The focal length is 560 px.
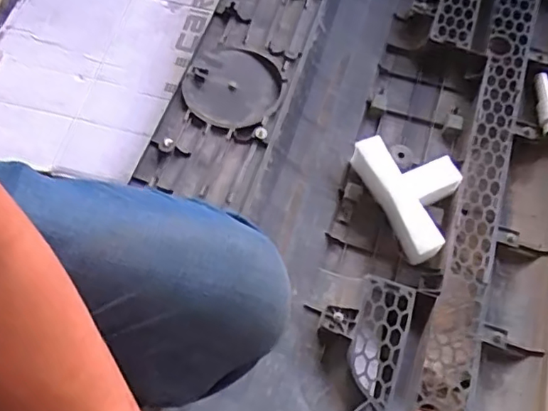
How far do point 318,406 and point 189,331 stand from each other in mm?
294

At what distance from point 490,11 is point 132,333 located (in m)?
0.790

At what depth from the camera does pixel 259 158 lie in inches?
29.23

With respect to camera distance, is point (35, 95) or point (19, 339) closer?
point (19, 339)

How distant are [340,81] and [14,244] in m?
0.623

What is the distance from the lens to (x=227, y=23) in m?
0.866

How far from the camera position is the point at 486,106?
839mm

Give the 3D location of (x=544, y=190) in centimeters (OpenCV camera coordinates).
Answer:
(39.0, -2.1, 81.5)

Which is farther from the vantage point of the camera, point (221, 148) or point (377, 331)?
point (221, 148)

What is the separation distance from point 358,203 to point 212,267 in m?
0.406

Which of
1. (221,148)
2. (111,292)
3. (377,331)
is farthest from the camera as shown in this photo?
(221,148)

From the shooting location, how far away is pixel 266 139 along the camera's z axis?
75.1cm

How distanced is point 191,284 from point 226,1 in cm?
58.4

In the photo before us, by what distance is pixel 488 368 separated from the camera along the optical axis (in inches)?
27.32

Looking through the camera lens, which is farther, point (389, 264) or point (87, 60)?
point (87, 60)

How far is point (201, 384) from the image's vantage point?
450 mm

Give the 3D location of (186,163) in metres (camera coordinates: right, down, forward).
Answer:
(-0.116, -0.056, 0.746)

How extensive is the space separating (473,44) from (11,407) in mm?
816

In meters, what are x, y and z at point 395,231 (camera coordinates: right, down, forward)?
(0.164, 0.035, 0.757)

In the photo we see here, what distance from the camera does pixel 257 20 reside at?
34.35 inches

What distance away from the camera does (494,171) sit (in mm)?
788

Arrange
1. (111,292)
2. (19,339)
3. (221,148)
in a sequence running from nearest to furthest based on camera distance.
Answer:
(19,339), (111,292), (221,148)

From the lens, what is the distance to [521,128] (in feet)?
2.715
